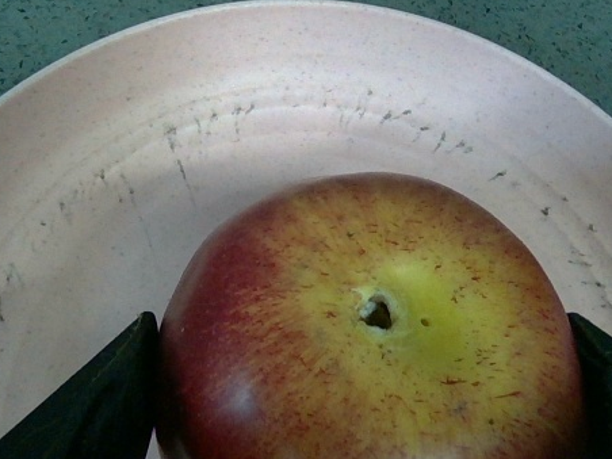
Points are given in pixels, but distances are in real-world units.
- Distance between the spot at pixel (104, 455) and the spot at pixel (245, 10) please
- 0.129 m
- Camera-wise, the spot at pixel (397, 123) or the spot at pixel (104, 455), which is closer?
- the spot at pixel (104, 455)
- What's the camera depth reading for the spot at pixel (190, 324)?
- 0.085 m
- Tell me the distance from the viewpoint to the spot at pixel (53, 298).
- 0.138 m
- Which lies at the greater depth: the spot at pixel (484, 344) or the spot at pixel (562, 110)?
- the spot at pixel (562, 110)
